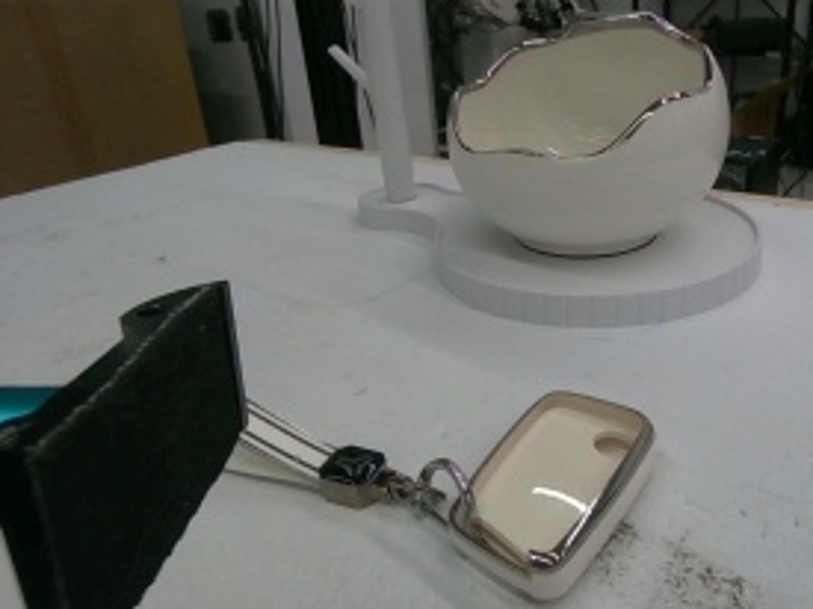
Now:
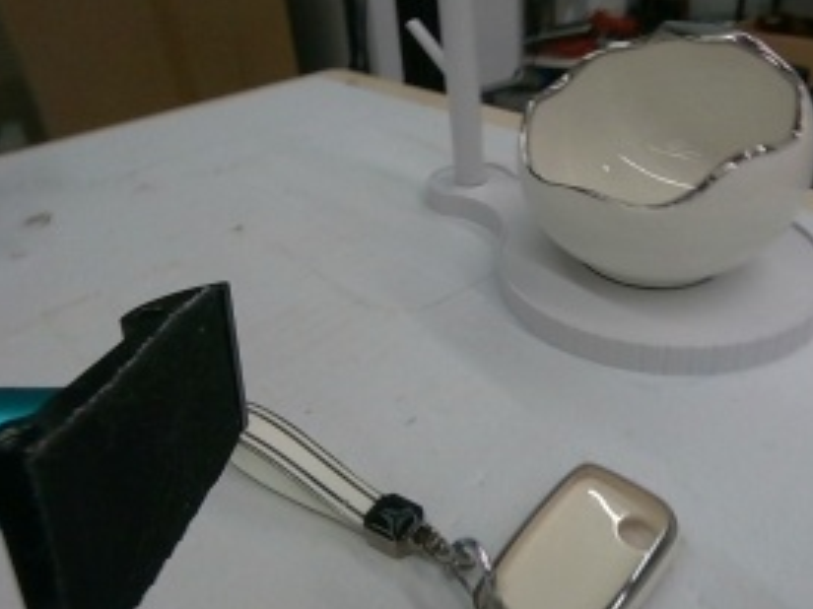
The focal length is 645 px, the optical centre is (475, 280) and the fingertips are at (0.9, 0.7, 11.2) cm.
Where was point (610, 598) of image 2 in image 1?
[592, 498]
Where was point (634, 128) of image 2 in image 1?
[554, 118]
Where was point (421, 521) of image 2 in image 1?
[383, 467]
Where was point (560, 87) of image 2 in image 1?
[484, 81]
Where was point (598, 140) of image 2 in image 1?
[522, 130]
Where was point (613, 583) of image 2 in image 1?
[595, 488]
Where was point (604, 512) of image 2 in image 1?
[577, 431]
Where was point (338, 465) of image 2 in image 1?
[289, 427]
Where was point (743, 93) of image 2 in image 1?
[651, 65]
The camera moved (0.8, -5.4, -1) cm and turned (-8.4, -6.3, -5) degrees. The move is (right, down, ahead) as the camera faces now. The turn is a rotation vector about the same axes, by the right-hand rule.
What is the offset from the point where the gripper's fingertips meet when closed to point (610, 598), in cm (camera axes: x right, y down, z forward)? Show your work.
Same point in image 1: (592, 498)
Lens distortion: small
Corrected for the turn = (592, 498) rotated by (8.4, 6.3, 5) degrees = (646, 413)
Disparity in y = 413 − 598 = -185 px
Pixels from centre = 413 − 280 = 133 px
Depth = (focal length × move down − pixels from centre × move ahead) / disparity = (645 × (-5.4) − 133 × (-1)) / (-185) = (-3483 − (-133)) / (-185) = -3350 / (-185) = 18.1 cm
Right of the camera = (x − centre x) × depth / focal length = (610 − 475) × 18.1 / 645 = 3.8 cm
Down from the camera = (y − centre y) × depth / focal length = (598 − 280) × 18.1 / 645 = 8.9 cm
From the fingertips = (right, down, depth) − fingertips = (3.8, 8.9, 18.1) − (0.9, 0.7, 11.2) = (2.9, 8.2, 6.9) cm
Would closing now pinch that exact spot? no
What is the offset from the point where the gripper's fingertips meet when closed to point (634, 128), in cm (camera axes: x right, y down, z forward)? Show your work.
Same point in image 1: (554, 118)
Lens distortion: small
Corrected for the turn = (554, 118) rotated by (8.4, 6.3, 5) degrees = (652, 20)
Disparity in y = 20 − 128 = -108 px
Pixels from centre = 20 − 280 = -260 px
Depth = (focal length × move down − pixels from centre × move ahead) / disparity = (645 × (-5.4) − (-260) × (-1)) / (-108) = (-3483 − 260) / (-108) = -3743 / (-108) = 34.7 cm
Right of the camera = (x − centre x) × depth / focal length = (634 − 475) × 34.7 / 645 = 8.6 cm
Down from the camera = (y − centre y) × depth / focal length = (128 − 280) × 34.7 / 645 = -8.2 cm
From the fingertips = (right, down, depth) − fingertips = (8.6, -8.2, 34.7) − (0.9, 0.7, 11.2) = (7.7, -8.9, 23.5) cm
Would closing now pinch that exact spot? no
